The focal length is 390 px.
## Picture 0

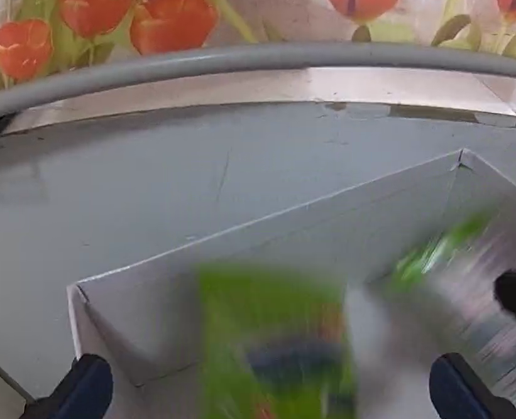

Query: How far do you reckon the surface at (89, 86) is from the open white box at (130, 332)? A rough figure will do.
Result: About 16 centimeters
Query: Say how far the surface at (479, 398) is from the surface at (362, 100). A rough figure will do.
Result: About 27 centimeters
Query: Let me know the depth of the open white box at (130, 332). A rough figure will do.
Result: About 21 centimeters
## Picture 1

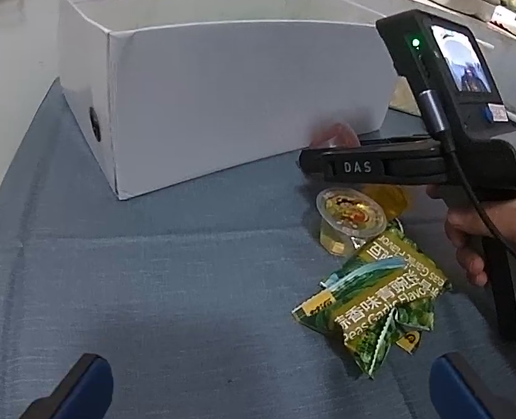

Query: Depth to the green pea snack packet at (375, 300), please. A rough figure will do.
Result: About 19 centimeters
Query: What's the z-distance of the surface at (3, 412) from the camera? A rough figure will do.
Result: About 14 centimeters
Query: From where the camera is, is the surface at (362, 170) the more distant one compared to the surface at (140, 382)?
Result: Yes
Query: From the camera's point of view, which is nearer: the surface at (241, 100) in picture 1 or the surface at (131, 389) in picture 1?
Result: The surface at (131, 389) in picture 1
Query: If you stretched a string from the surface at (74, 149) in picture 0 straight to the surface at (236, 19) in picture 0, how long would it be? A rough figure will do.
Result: About 18 centimeters
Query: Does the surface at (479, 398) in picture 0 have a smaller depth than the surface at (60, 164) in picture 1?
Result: Yes
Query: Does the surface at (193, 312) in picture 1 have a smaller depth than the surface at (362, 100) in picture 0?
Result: Yes
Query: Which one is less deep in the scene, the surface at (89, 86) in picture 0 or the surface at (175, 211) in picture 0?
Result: The surface at (89, 86) in picture 0
